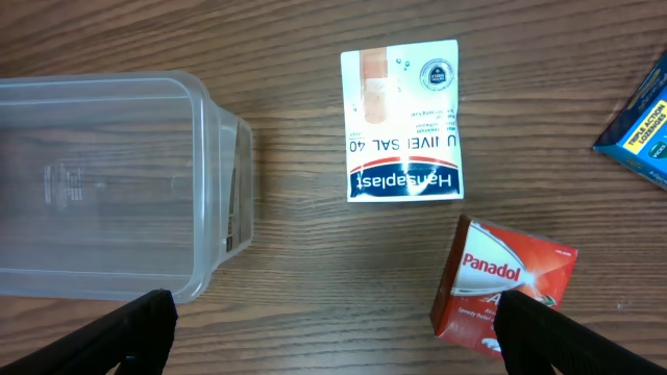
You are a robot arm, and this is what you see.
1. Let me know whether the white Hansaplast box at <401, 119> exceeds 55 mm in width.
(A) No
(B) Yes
B
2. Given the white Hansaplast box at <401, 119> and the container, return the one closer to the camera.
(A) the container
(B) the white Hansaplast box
B
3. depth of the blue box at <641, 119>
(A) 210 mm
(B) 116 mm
A
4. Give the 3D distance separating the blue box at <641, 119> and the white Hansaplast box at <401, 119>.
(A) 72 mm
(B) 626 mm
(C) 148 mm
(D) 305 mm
C
